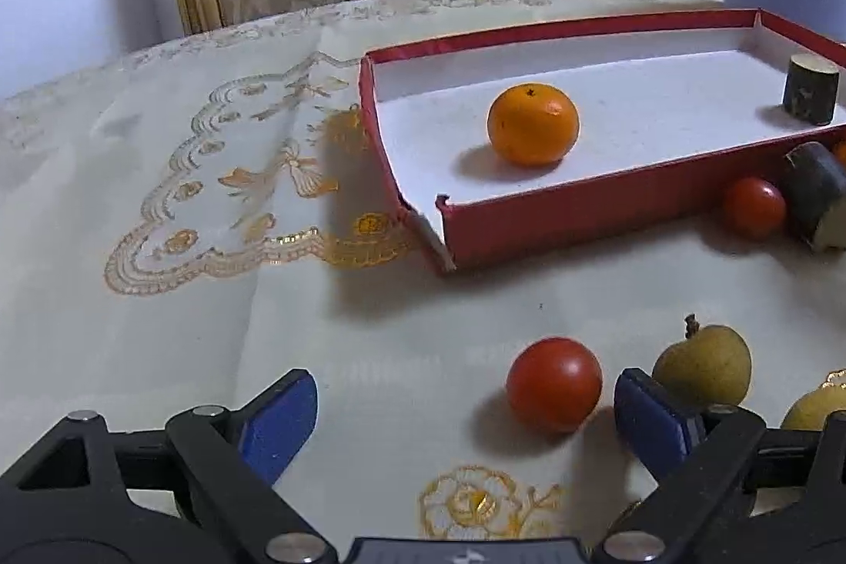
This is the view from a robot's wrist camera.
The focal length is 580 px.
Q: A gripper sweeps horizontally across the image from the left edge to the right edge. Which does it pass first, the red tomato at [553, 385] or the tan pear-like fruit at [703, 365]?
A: The red tomato
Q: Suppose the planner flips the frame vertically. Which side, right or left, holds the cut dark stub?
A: Right
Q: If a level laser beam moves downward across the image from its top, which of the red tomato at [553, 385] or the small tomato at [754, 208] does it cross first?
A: The small tomato
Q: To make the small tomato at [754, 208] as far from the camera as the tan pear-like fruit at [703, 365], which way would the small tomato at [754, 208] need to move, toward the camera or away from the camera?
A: Toward the camera
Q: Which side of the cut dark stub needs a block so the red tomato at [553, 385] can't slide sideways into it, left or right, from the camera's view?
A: Left
